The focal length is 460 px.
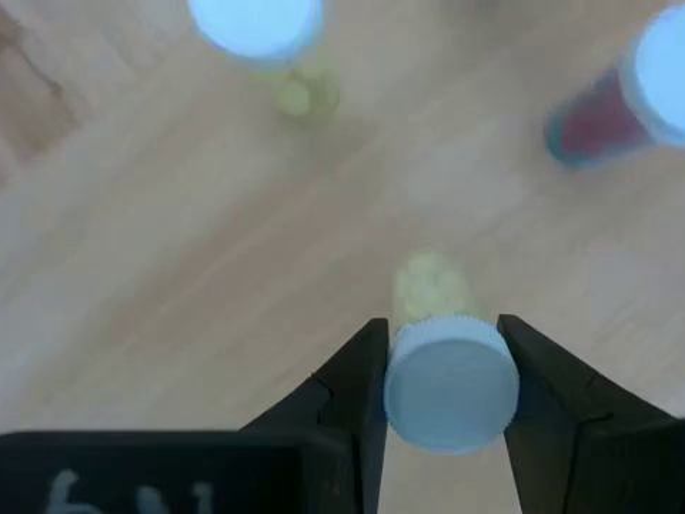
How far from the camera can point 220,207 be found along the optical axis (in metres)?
0.16

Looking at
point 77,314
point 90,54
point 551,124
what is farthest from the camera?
point 90,54

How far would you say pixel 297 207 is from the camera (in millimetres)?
155

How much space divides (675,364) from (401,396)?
0.395ft

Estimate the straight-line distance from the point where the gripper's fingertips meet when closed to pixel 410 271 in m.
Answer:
0.05

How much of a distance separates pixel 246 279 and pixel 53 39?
14.4 cm

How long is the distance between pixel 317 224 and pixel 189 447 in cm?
12.2

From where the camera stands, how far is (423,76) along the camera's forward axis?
150 mm

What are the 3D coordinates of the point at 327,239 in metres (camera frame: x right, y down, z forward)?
(-0.004, -0.006, 0.155)

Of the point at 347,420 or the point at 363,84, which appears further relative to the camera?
the point at 363,84

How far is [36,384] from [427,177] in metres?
0.15

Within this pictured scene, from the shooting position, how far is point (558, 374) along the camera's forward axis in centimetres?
7.1

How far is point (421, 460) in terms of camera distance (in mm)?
154

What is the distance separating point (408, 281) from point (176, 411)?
8.9cm

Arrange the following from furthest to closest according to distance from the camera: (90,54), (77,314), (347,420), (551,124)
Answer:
(90,54), (77,314), (551,124), (347,420)

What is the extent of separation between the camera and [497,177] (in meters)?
0.15

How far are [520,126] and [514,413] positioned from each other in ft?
0.33

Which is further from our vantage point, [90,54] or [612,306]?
[90,54]

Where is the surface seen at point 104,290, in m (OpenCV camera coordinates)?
(-0.078, 0.011, 0.161)

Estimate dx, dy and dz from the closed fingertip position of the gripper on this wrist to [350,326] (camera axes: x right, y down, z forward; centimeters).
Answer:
(-1.9, 0.4, 4.8)

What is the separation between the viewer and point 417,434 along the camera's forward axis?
83 millimetres

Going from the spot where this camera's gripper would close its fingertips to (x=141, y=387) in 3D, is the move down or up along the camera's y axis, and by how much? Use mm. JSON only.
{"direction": "down", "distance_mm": 25}

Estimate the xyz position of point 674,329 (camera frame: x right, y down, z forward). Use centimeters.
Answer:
(11.2, 2.4, 14.4)

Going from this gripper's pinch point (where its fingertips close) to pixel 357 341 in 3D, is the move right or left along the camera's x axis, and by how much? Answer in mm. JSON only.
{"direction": "left", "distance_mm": 19}

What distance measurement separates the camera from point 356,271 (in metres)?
0.15

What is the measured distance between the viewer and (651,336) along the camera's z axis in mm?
145

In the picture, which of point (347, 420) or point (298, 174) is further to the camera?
point (298, 174)
